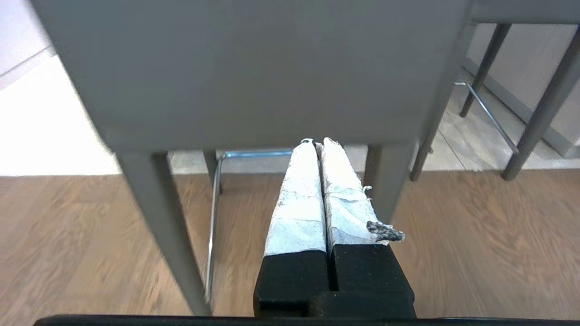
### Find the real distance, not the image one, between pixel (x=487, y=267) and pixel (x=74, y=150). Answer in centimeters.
153.4 cm

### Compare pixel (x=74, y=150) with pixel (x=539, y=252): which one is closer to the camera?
pixel (x=539, y=252)

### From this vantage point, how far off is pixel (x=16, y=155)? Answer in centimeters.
116.6 cm

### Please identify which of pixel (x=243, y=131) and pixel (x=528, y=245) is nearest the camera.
pixel (x=243, y=131)

